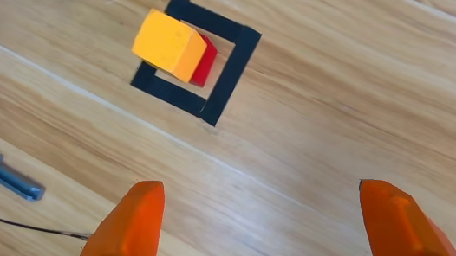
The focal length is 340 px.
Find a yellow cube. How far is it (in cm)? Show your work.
Position in the image: (166, 42)
Endpoints: (140, 30), (199, 60)
Size in pixels = √((199 − 140)² + (60 − 30)²) = 66 px
True size ≈ 5.3 cm
Distance from the camera = focal length × true size / size in pixels = 340 × 5.3 / 66 = 27.3 cm
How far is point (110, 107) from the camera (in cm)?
35.7
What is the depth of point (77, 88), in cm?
36.2
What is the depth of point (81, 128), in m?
0.362
